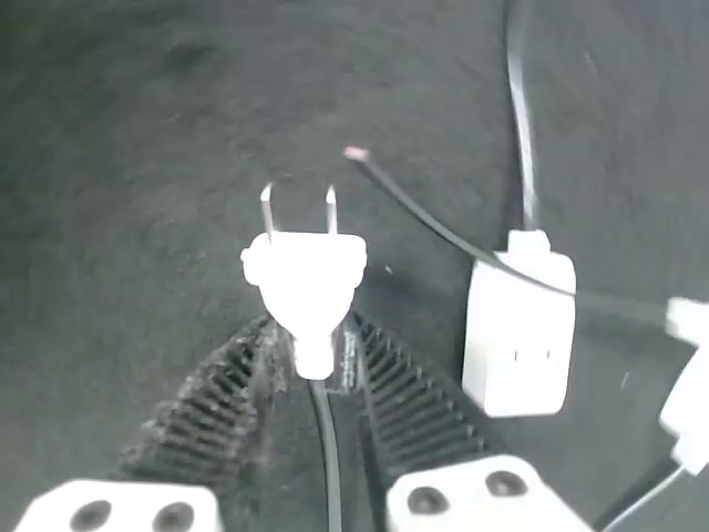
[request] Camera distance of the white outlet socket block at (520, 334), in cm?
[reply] 15.9 centimetres.
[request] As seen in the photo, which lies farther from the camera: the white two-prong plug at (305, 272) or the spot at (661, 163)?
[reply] The spot at (661, 163).
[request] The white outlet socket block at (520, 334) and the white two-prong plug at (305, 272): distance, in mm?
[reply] 81 millimetres.
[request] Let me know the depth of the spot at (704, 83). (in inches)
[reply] 6.9 inches.
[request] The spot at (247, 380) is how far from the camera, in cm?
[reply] 10.2 centimetres.
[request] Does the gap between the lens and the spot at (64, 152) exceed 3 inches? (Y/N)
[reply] Y.
